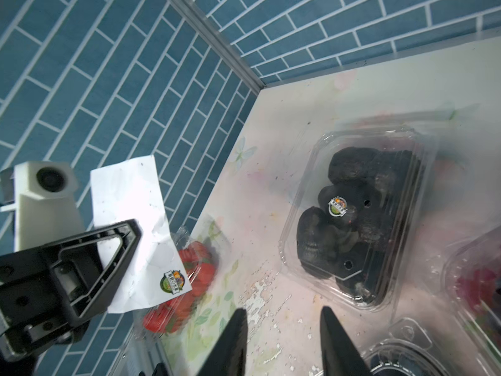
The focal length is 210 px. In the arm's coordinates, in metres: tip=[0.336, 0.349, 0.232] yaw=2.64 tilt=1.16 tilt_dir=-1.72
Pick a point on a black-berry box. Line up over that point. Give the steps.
Black-berry box: at (354, 224)
Where the gripper would land: (399, 332)
Error right in the image ~ 0.000 m
Error up in the image ~ 0.092 m
Image right, in the arm's axes = (cos(yaw), sin(yaw)) = (cos(2.64), sin(2.64)) = (-0.877, 0.481)
Image up, in the arm's axes = (-sin(yaw), cos(yaw)) = (-0.481, -0.877)
Move = error right * image right + error up * image up = 0.000 * (-0.877, 0.481) + 0.092 * (-0.481, -0.877) = (-0.044, -0.081) m
New position = tip + move = (0.336, 0.349) + (-0.044, -0.081) = (0.292, 0.268) m
Distance to move = sqrt((-0.044)**2 + (-0.081)**2) = 0.092 m
Lined up before the move (within 0.02 m)? 0.092 >= 0.02, so no
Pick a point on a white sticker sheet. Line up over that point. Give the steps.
White sticker sheet: at (152, 256)
Where the gripper would land: (399, 332)
Error right in the image ~ -0.104 m
Error up in the image ~ 0.039 m
Image right, in the arm's axes = (cos(yaw), sin(yaw)) = (cos(2.64), sin(2.64)) = (-0.877, 0.481)
Image up, in the arm's axes = (-sin(yaw), cos(yaw)) = (-0.481, -0.877)
Move = error right * image right + error up * image up = -0.104 * (-0.877, 0.481) + 0.039 * (-0.481, -0.877) = (0.072, -0.084) m
New position = tip + move = (0.336, 0.349) + (0.072, -0.084) = (0.408, 0.265) m
Distance to move = sqrt(0.072**2 + (-0.084)**2) = 0.111 m
Lined up before the move (within 0.02 m)? 0.111 >= 0.02, so no
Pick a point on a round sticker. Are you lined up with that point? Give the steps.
Round sticker: at (337, 206)
Where the gripper would land: (399, 332)
Error right in the image ~ -0.015 m
Error up in the image ~ 0.117 m
Image right, in the arm's axes = (cos(yaw), sin(yaw)) = (cos(2.64), sin(2.64)) = (-0.877, 0.481)
Image up, in the arm's axes = (-sin(yaw), cos(yaw)) = (-0.481, -0.877)
Move = error right * image right + error up * image up = -0.015 * (-0.877, 0.481) + 0.117 * (-0.481, -0.877) = (-0.043, -0.110) m
New position = tip + move = (0.336, 0.349) + (-0.043, -0.110) = (0.293, 0.239) m
Distance to move = sqrt((-0.043)**2 + (-0.110)**2) = 0.118 m
Lined up (within 0.02 m)? 0.118 >= 0.02, so no
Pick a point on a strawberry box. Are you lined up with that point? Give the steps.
Strawberry box: at (203, 271)
Where the gripper would land: (399, 332)
Error right in the image ~ -0.350 m
Error up in the image ~ 0.108 m
Image right, in the arm's axes = (cos(yaw), sin(yaw)) = (cos(2.64), sin(2.64)) = (-0.877, 0.481)
Image up, in the arm's axes = (-sin(yaw), cos(yaw)) = (-0.481, -0.877)
Move = error right * image right + error up * image up = -0.350 * (-0.877, 0.481) + 0.108 * (-0.481, -0.877) = (0.255, -0.263) m
New position = tip + move = (0.336, 0.349) + (0.255, -0.263) = (0.591, 0.086) m
Distance to move = sqrt(0.255**2 + (-0.263)**2) = 0.366 m
Lined up (within 0.02 m)? 0.366 >= 0.02, so no
